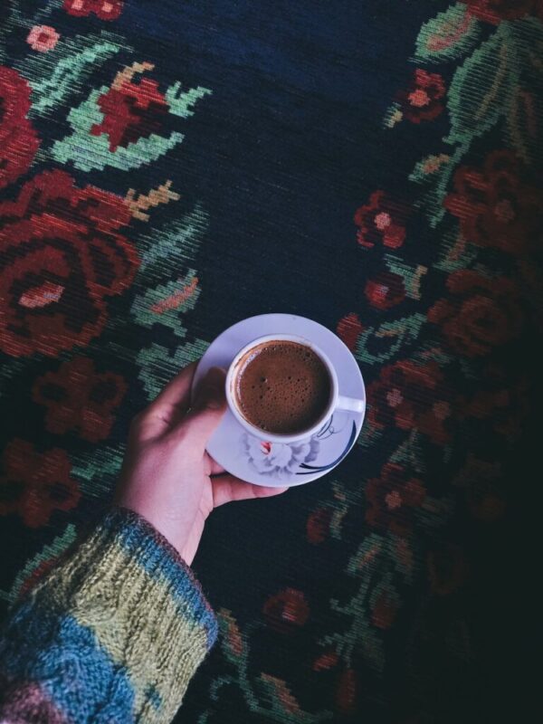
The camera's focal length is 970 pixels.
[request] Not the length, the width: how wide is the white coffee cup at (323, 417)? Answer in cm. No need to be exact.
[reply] 7 centimetres, roughly.
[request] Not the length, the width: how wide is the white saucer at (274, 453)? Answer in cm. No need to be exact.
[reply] 11 centimetres, roughly.
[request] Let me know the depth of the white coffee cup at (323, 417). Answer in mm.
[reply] 617 millimetres from the camera.
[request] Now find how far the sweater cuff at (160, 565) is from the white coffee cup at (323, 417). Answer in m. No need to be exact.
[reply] About 0.14 metres, straight-line.
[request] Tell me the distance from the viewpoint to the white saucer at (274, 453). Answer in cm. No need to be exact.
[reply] Maybe 64 centimetres.
